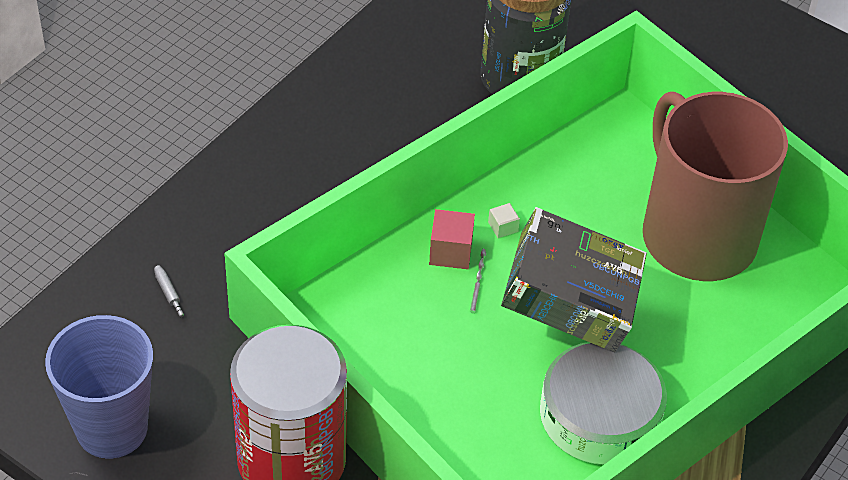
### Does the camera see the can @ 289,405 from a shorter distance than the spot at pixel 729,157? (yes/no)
yes

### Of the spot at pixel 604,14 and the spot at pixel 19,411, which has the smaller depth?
the spot at pixel 19,411

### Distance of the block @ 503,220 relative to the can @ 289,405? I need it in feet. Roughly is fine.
1 ft

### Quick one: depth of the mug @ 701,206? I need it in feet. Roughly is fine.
4 ft

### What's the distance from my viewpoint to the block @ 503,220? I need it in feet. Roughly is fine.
4 ft

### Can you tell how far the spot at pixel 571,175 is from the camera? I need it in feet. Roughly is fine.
4 ft

